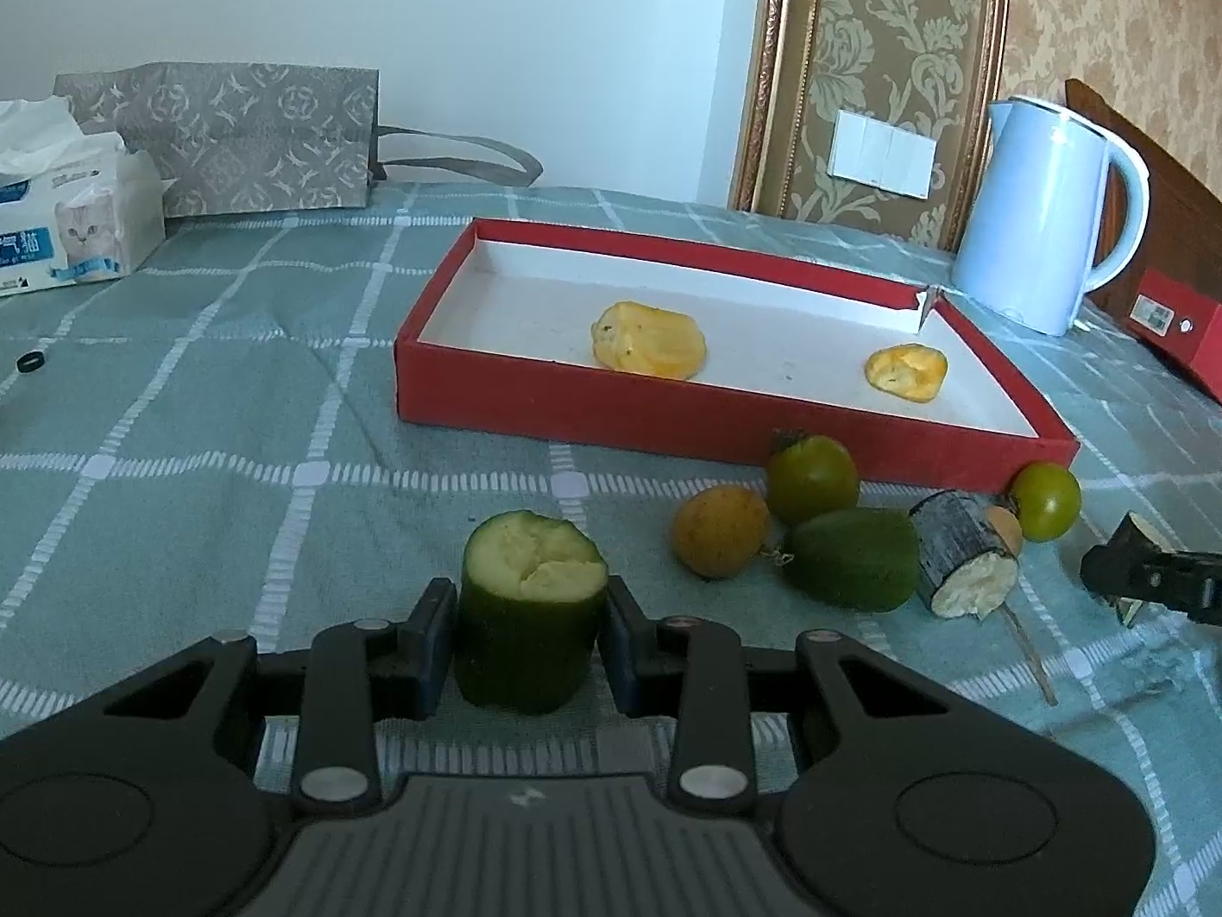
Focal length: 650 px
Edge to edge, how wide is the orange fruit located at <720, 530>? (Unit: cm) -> roughly 3.2 cm
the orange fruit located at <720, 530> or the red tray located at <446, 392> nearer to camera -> the orange fruit
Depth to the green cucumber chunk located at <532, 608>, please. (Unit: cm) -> roughly 12.9 cm
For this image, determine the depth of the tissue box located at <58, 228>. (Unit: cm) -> roughly 32.1 cm
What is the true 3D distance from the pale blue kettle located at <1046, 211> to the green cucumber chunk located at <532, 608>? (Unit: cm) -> roughly 66.5 cm
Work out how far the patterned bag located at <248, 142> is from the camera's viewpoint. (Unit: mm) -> roughly 445 mm
